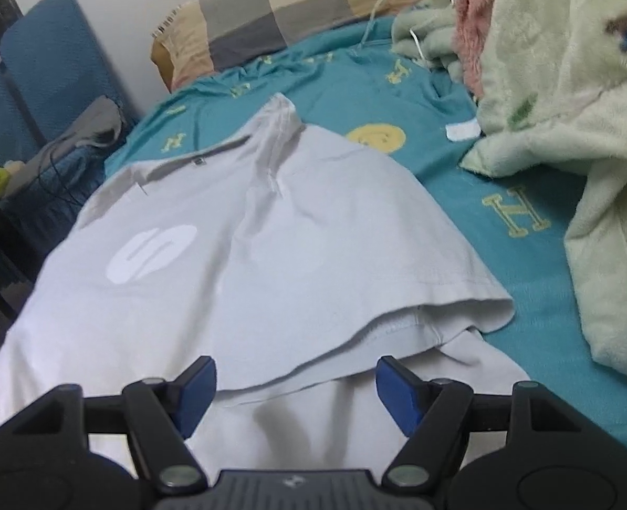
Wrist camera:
Q: Is a teal bedsheet visible? (Y/N)
A: Y
Q: How far apart, point to point, are the checked pillow at x=279, y=13 and the spot at pixel x=59, y=428? Answer "can't see it" if you can't see it.
A: 0.914 m
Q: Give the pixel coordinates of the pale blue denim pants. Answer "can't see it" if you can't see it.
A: can't see it
Q: Give the pixel coordinates of a white polo shirt. Answer "can't see it" if you can't see it.
A: x=267, y=261
